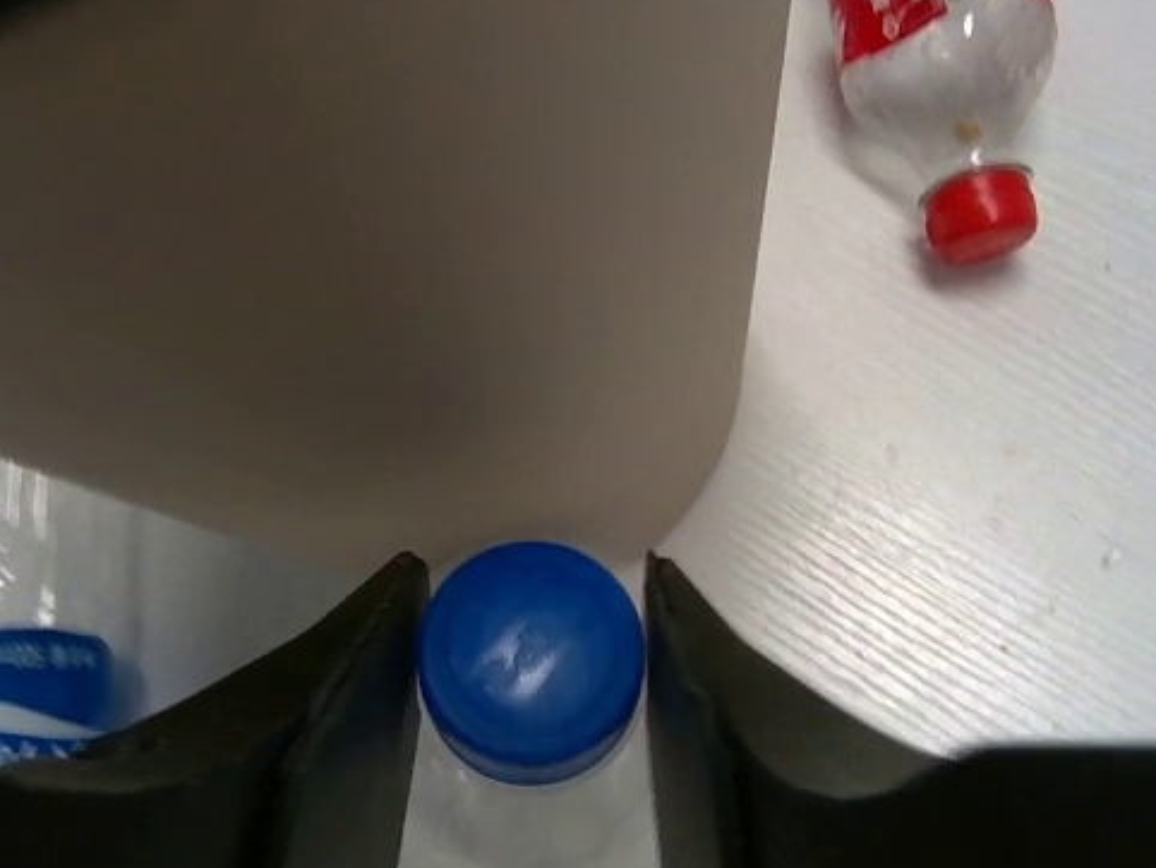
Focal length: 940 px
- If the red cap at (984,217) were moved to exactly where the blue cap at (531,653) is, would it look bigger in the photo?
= yes
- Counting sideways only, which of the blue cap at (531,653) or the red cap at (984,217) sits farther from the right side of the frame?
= the blue cap
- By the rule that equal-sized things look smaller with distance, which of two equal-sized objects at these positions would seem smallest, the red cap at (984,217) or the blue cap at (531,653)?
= the red cap
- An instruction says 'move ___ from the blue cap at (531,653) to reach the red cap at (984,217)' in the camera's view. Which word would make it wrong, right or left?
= left
